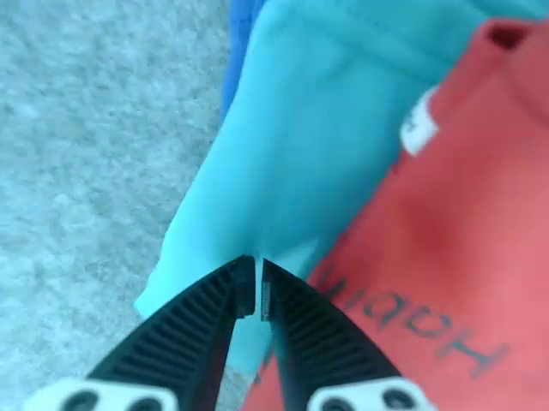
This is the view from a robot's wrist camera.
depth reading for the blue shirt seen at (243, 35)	14.0 cm
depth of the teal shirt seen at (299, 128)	14.4 cm
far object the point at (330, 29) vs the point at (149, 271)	The point at (149, 271)
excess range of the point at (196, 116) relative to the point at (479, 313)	4.0 cm
